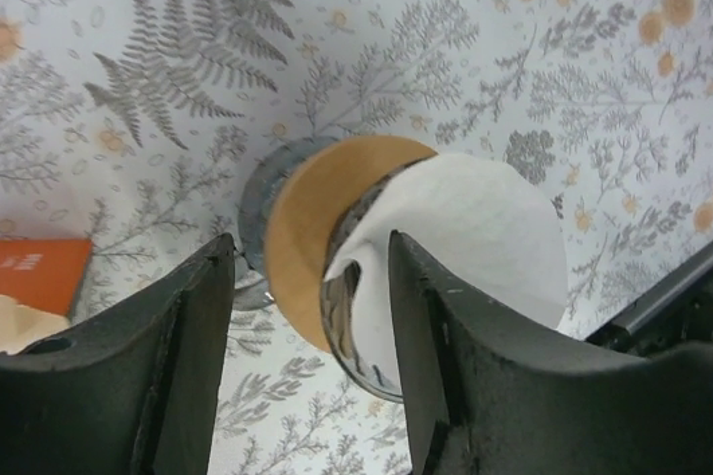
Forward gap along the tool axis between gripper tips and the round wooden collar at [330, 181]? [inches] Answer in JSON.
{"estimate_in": 3.3}
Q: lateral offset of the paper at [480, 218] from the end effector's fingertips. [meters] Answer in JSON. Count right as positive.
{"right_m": 0.067}
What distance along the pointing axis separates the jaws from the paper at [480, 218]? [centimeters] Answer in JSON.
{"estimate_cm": 4.1}
